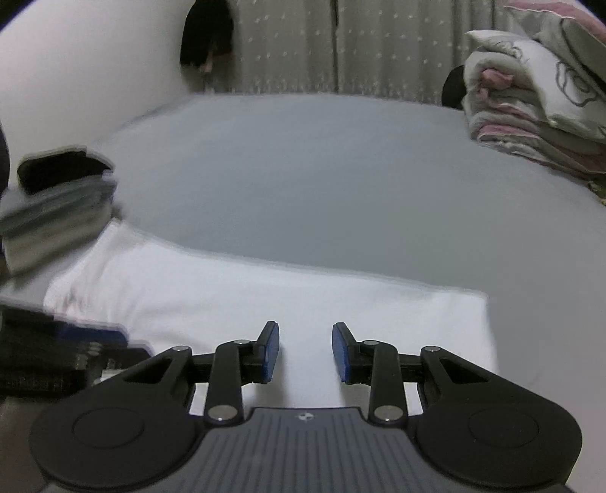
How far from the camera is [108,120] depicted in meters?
1.43

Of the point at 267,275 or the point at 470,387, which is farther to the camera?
the point at 267,275

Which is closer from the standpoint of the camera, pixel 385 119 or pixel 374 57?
pixel 385 119

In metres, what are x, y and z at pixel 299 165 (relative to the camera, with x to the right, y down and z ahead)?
(-0.007, -0.149, 0.409)

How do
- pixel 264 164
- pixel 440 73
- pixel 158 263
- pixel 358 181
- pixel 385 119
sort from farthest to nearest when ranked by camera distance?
pixel 440 73
pixel 385 119
pixel 264 164
pixel 358 181
pixel 158 263

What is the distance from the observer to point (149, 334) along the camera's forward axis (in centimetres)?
17.6

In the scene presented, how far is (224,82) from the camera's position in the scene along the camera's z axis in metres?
2.16

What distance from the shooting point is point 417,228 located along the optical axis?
0.892 ft

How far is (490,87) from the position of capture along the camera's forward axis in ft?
1.66

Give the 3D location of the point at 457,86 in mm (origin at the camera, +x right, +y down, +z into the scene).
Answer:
(865, -999, 1180)

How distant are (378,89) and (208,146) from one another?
73.63 inches

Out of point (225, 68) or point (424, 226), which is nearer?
point (424, 226)

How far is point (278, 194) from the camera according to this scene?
0.33m

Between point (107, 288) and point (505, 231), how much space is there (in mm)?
415

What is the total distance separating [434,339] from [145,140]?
0.84 m

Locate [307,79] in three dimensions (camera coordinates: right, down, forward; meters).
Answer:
(0.032, -1.508, 1.962)

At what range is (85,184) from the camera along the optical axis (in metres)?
0.26

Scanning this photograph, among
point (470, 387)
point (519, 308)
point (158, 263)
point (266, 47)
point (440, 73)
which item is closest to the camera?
point (470, 387)

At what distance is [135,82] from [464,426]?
7.927 feet

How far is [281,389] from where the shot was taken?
14.9cm

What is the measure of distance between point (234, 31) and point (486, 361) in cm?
279.0

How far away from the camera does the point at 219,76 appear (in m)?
2.13

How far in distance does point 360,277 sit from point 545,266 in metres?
0.21
